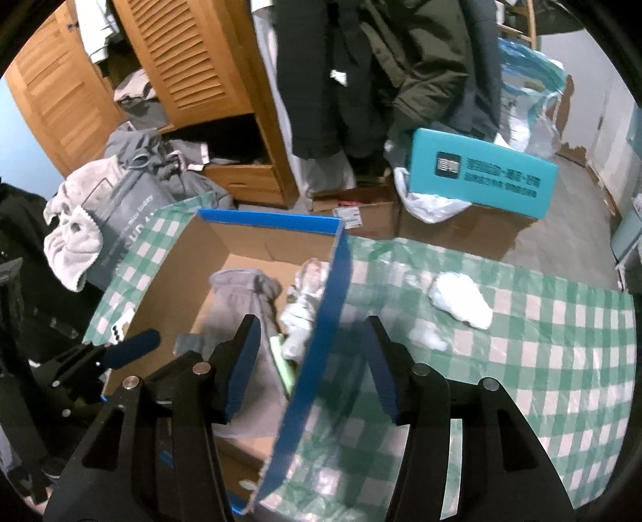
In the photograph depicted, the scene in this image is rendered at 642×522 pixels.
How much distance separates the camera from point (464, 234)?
0.533 m

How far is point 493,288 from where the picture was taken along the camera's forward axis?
11.01 inches

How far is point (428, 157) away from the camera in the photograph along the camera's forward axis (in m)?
0.413

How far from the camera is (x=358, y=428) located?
226 millimetres

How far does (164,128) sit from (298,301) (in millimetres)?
992

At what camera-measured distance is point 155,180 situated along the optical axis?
0.563m

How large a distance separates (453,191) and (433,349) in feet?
1.087

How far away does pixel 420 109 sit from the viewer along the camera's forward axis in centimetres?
35.7

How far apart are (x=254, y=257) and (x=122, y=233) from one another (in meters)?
0.404

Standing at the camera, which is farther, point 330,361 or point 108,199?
point 108,199

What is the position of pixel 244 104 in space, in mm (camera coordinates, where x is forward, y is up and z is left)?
(598, 448, 191)

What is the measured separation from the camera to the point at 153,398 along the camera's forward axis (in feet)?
0.205

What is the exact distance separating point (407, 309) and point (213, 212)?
0.294 meters

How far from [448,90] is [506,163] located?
0.181 m

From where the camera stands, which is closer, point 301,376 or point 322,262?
point 301,376

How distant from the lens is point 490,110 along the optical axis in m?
0.314

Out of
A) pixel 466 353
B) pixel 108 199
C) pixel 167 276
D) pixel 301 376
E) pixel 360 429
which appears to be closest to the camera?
pixel 301 376

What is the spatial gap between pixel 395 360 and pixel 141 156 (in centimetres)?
69.6

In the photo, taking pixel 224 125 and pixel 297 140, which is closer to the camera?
pixel 297 140

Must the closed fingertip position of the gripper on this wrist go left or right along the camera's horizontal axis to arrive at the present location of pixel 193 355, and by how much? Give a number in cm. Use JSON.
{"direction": "left", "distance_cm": 8.0}

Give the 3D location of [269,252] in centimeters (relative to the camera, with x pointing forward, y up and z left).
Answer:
(37.3, 1.1, 6.3)

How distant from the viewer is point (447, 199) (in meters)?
0.446

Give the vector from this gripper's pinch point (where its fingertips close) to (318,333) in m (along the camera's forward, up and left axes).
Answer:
(0.088, -0.030, -0.006)

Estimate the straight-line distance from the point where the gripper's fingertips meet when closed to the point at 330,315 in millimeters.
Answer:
128

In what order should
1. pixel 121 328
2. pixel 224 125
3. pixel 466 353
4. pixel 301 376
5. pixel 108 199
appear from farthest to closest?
pixel 224 125 → pixel 108 199 → pixel 121 328 → pixel 466 353 → pixel 301 376

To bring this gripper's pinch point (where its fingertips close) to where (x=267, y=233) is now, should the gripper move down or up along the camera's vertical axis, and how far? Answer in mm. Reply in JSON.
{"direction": "up", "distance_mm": 72}

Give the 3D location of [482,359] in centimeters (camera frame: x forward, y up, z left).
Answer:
(24.4, -13.0, -22.3)
